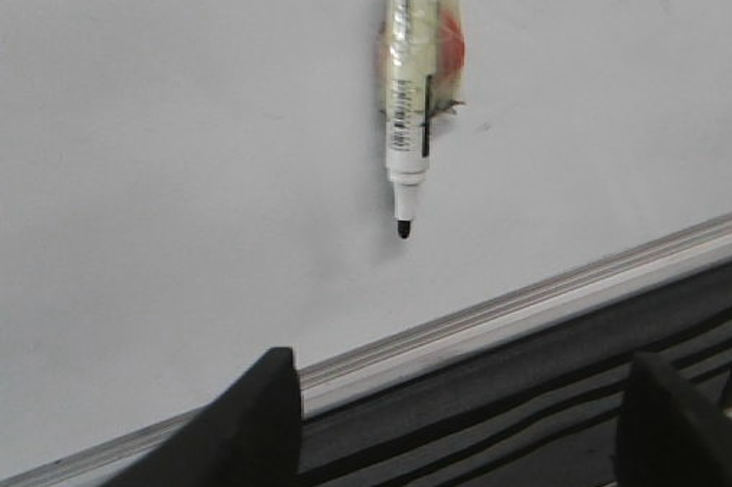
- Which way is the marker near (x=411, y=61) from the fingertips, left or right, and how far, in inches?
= 0.5 to the left
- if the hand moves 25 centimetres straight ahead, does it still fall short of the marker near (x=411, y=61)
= no
